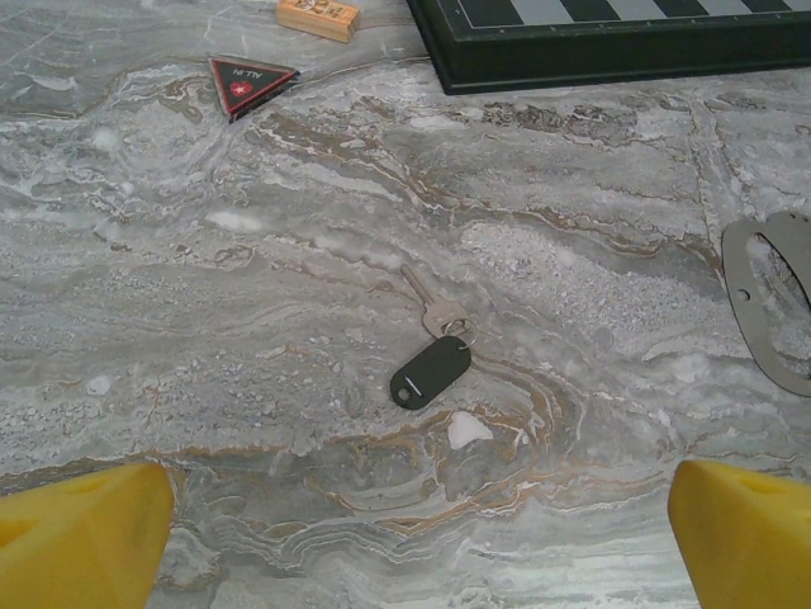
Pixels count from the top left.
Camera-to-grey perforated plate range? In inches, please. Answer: 13.1 inches
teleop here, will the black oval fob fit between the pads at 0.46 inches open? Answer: no
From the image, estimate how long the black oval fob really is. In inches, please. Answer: 1.9 inches
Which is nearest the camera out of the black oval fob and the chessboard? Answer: the black oval fob
